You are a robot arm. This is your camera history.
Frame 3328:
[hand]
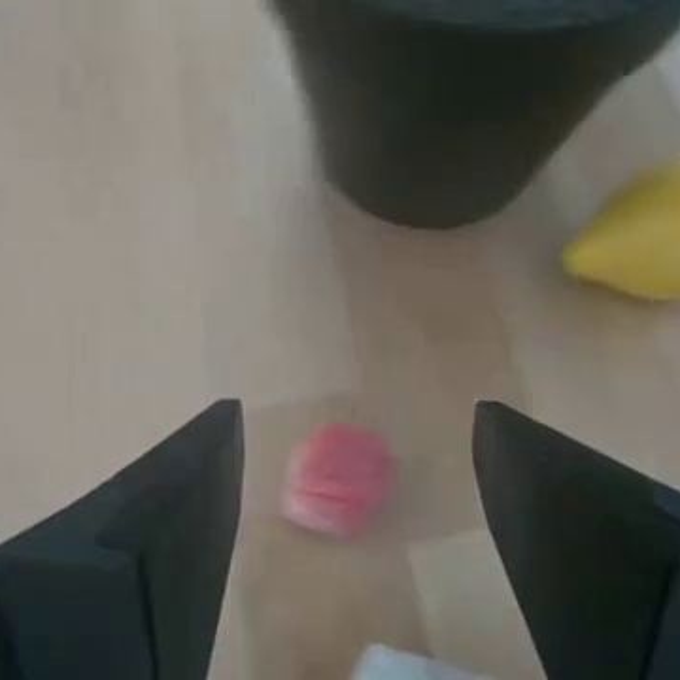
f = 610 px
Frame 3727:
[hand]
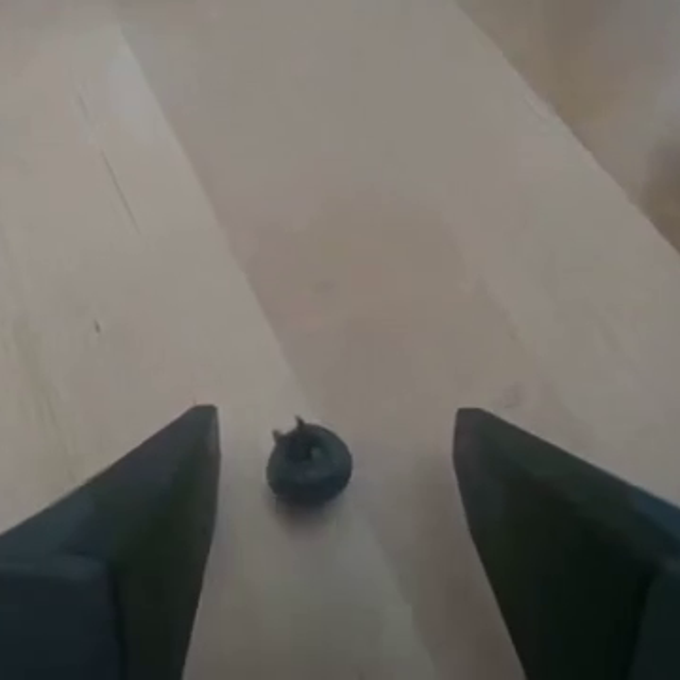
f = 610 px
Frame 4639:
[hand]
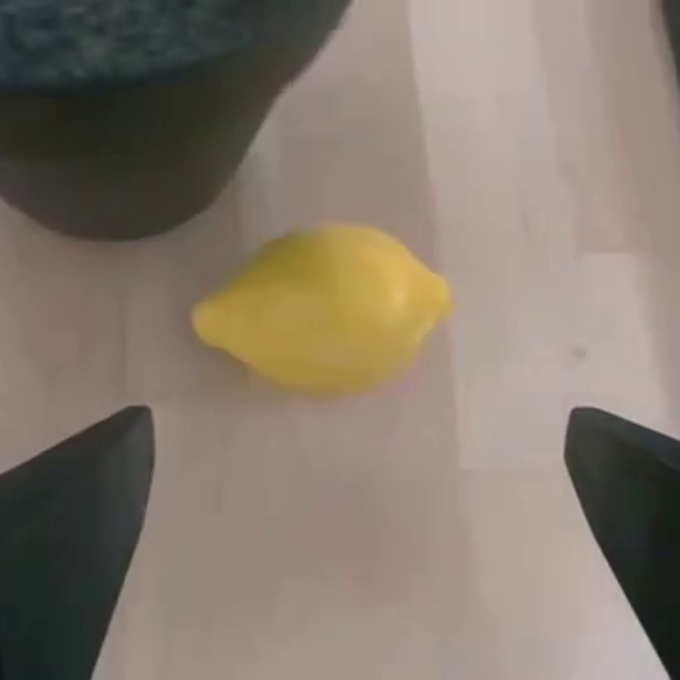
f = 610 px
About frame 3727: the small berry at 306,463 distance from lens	4 inches
